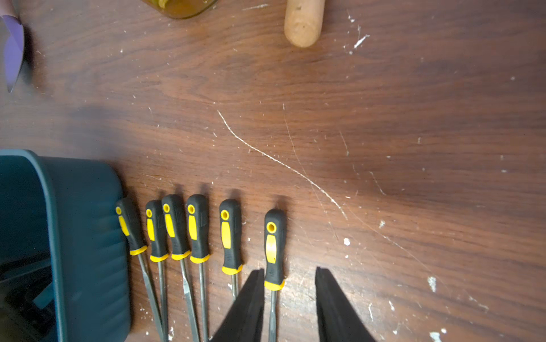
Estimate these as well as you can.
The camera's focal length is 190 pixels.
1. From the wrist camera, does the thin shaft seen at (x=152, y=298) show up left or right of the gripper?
Left
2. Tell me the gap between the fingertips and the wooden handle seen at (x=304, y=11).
5.7 in
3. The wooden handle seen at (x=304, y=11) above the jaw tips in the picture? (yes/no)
Yes
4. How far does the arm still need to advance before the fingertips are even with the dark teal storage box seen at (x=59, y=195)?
3.6 in
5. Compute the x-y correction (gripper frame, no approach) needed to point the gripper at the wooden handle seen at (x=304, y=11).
Right by 0.4 in; up by 4.6 in
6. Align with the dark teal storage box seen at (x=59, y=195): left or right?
Left
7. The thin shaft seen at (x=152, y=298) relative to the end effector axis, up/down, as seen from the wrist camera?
Down by 5.4 in
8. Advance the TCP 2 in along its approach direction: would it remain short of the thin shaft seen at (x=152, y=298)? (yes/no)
Yes
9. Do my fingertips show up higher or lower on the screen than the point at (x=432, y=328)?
Higher
